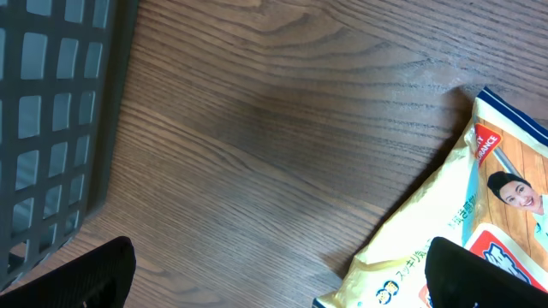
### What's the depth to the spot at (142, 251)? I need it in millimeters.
299 mm

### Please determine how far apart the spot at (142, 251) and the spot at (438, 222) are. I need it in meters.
0.287 m

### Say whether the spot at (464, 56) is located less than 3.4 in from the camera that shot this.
No

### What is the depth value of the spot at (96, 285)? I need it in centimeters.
7.1 cm

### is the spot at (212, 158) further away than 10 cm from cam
Yes

